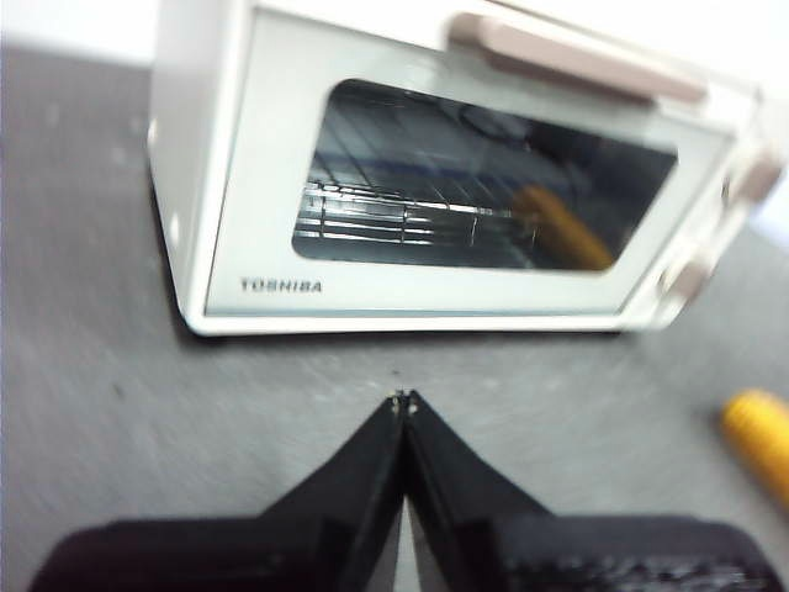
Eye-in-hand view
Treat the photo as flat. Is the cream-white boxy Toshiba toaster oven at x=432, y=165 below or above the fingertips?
Above.

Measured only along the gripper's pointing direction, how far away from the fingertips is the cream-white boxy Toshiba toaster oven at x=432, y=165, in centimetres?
15.1 cm.

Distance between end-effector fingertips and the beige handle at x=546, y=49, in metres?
0.159 m.

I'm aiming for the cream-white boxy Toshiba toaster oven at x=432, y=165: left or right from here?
Right.

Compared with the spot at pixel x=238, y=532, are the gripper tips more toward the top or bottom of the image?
Top.

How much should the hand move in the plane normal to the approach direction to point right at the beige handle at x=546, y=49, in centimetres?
Right 5.3 cm, then up 8.4 cm.

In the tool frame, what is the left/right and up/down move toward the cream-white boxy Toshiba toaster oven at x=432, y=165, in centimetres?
Right 1.2 cm, then up 3.8 cm.

